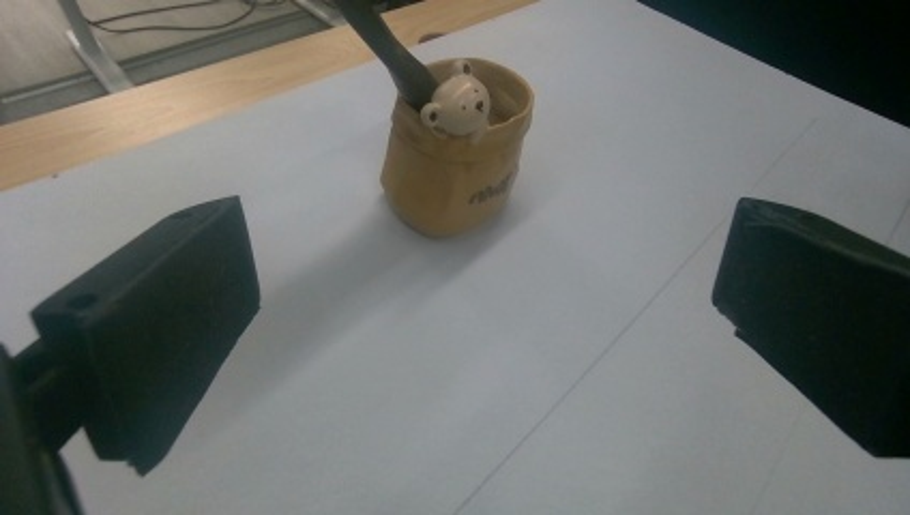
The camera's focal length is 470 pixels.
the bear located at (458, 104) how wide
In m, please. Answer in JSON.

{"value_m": 0.029}

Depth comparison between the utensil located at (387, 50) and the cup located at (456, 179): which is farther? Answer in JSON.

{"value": "cup"}

